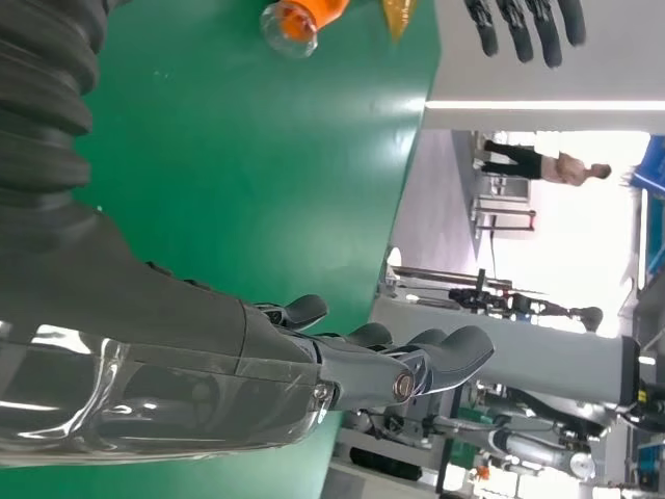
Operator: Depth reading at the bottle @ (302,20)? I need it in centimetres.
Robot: 45.8
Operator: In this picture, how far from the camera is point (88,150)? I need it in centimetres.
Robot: 34.5
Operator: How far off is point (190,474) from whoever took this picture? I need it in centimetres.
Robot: 50.0
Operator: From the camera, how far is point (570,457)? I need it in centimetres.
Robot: 155.5
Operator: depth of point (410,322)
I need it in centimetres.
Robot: 166.6
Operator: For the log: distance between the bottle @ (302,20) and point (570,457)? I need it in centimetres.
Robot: 173.3
